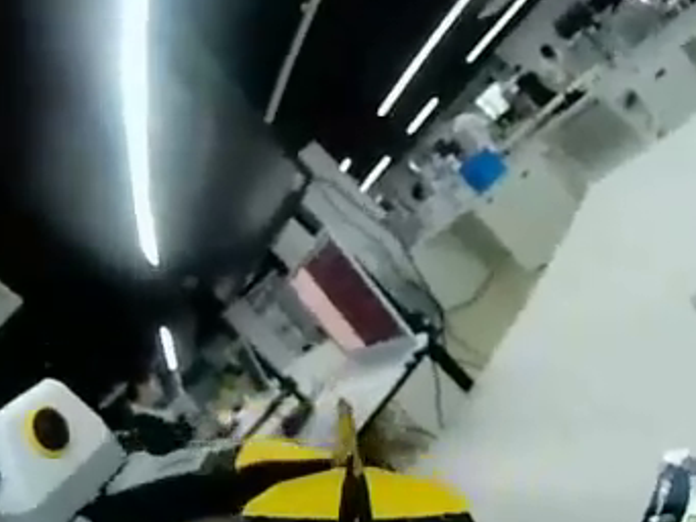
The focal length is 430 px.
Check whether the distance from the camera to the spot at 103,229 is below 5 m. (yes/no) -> yes
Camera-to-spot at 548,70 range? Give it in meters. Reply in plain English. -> The distance from the camera to the spot at 548,70 is 4.2 m.
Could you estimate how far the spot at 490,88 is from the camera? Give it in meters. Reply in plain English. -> The spot at 490,88 sits 4.7 m from the camera.
